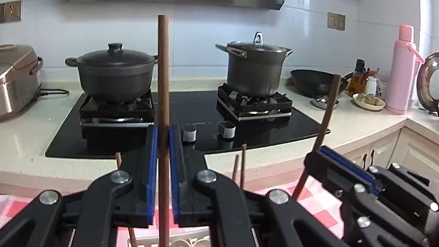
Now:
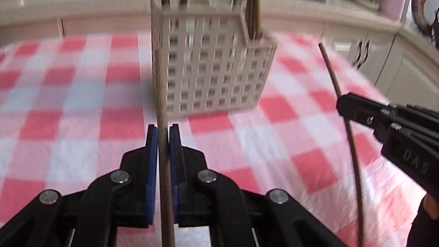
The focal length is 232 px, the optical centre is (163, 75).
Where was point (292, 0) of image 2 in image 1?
[293, 151]
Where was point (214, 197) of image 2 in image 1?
on the gripper
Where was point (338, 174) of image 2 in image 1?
out of view
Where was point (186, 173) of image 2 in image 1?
on the gripper
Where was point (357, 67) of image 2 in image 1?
hidden
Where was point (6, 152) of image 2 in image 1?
out of view
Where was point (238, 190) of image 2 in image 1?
on the gripper
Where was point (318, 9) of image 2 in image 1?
hidden
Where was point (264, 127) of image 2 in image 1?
out of view
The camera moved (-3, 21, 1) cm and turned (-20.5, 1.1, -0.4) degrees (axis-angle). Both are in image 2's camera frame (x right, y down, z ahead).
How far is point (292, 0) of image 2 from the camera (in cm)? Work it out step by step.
In image 1: (293, 151)
Lens distortion: too large to triangulate
Estimated depth ≈ 53.0 cm
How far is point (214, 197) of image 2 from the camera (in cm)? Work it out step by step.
In image 1: it moves with the camera, so can't triangulate
Estimated depth ≈ 7.0 cm
